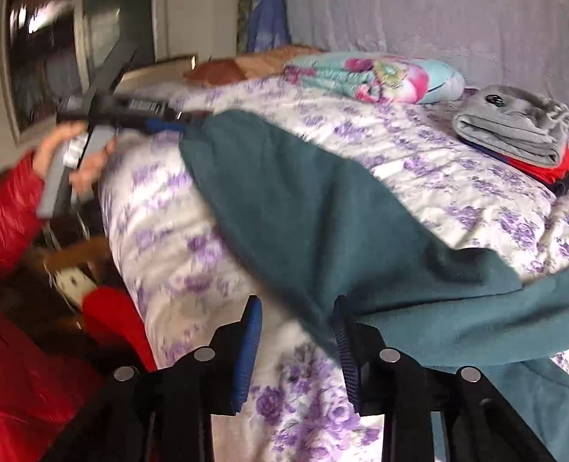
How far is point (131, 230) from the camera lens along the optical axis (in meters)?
0.27

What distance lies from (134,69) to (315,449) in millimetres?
1910

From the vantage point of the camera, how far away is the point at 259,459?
0.10 metres

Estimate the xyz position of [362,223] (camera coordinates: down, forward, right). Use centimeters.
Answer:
(-0.6, 21.9, 6.4)

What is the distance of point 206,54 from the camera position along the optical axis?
60.77 inches

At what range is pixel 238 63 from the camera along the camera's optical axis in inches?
31.10

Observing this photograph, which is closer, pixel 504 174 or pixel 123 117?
pixel 123 117

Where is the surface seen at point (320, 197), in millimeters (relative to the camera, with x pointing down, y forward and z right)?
(-32, 259, 35)

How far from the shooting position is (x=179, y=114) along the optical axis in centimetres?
28.3

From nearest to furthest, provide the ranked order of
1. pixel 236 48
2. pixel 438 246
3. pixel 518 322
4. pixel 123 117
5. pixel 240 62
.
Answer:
pixel 518 322
pixel 438 246
pixel 123 117
pixel 240 62
pixel 236 48

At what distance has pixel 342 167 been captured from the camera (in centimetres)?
27.8

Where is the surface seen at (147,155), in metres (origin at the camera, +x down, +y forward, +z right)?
(-0.112, 0.362, -0.206)

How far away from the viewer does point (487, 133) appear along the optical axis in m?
0.38

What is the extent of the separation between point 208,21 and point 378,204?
1.91m

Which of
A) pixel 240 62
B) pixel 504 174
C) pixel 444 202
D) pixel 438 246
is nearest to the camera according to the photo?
pixel 438 246

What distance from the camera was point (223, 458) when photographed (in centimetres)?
10.0

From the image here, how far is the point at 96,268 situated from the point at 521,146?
30.91 inches

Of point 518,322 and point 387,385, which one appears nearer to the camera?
point 387,385

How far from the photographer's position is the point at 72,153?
22.7 centimetres

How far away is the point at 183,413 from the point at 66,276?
1.598 ft

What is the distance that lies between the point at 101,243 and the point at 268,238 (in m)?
0.33

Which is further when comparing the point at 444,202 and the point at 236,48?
the point at 236,48

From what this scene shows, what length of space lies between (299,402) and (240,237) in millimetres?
139
